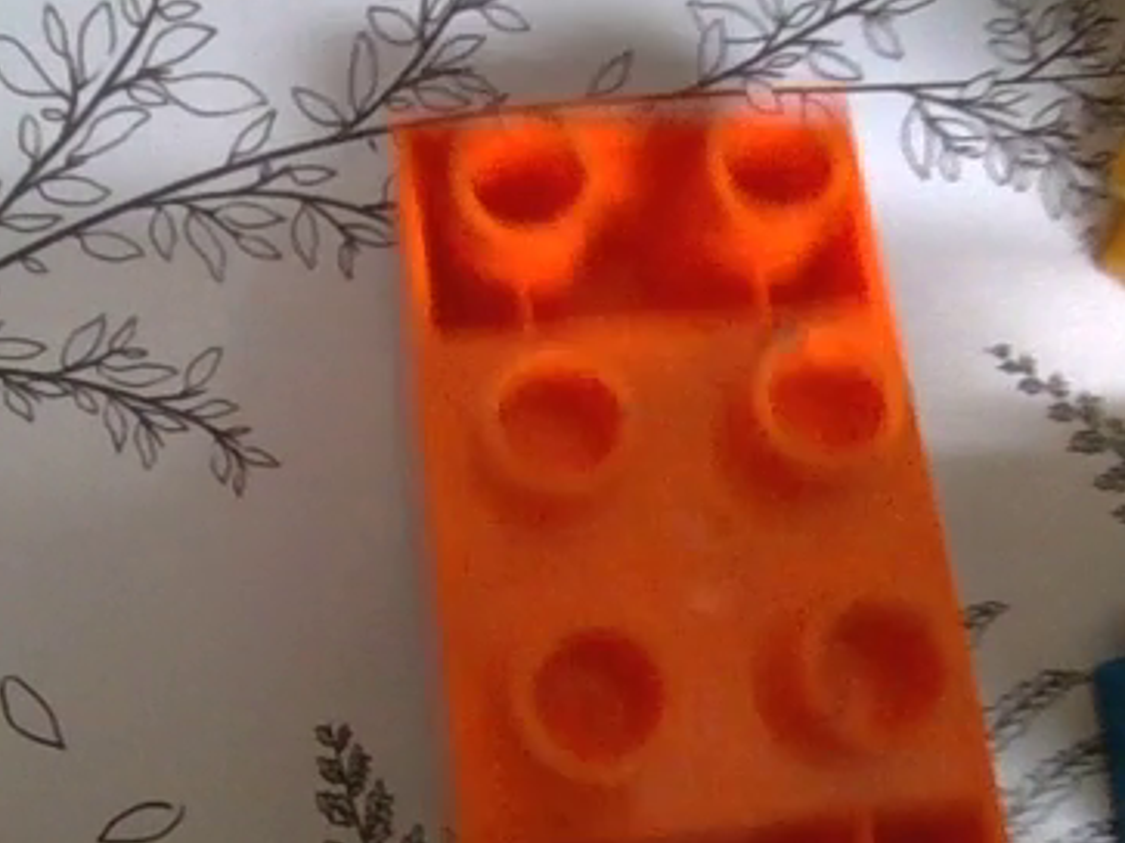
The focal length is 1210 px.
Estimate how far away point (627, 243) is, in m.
0.081
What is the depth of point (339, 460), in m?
0.094
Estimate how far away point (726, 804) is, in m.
0.074
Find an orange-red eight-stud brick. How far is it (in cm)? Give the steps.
Position in the image: (701, 627)
Opposite edges: (445, 646), (956, 586)
Apparent size = sqrt((956 - 445)^2 + (646 - 586)^2) = 515 px
Real size ≈ 3.2 cm
Distance = focal length * real size / apparent size = 1210 * 3.2 / 515 = 7.5 cm
